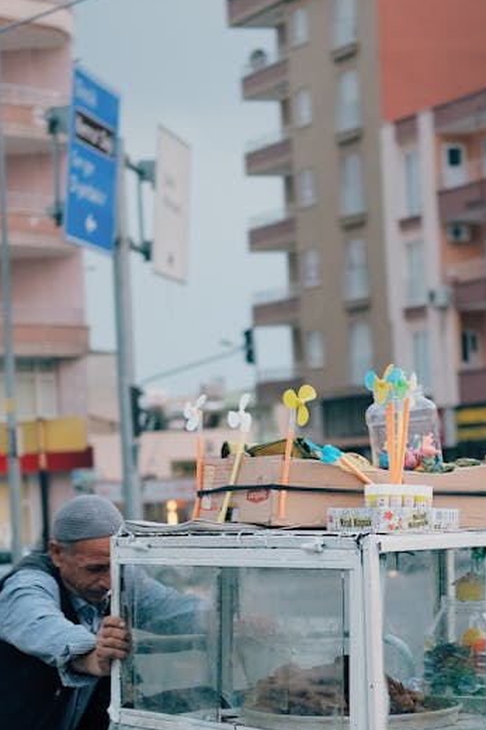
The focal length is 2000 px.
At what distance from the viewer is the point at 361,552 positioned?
4.55 meters

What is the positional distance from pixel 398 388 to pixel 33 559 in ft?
4.67

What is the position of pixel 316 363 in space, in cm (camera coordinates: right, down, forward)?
(255, -5, 6906)

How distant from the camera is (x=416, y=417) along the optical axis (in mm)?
5575

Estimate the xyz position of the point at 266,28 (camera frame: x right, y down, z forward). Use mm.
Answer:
(844, -12114, 72913)

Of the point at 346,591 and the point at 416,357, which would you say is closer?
the point at 346,591

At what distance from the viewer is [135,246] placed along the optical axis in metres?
27.1

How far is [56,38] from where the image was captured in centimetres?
5469

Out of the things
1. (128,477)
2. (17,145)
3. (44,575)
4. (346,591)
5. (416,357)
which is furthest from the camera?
(416,357)

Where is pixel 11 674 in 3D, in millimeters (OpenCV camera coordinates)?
(-689, 920, 5922)

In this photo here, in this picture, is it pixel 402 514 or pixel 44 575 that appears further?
pixel 44 575

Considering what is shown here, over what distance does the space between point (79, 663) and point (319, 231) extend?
62.9 metres

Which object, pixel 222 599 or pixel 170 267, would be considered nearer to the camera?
pixel 222 599

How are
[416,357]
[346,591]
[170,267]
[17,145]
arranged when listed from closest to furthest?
[346,591], [170,267], [17,145], [416,357]

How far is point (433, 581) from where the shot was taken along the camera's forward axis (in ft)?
17.3

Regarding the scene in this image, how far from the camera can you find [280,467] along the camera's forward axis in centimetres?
522

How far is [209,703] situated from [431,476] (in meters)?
0.92

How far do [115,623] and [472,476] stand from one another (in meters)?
1.15

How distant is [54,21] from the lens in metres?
53.7

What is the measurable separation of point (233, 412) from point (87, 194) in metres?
18.2

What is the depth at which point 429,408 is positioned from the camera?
5564 millimetres

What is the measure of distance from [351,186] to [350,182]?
0.55 feet

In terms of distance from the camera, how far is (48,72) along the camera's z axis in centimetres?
5531
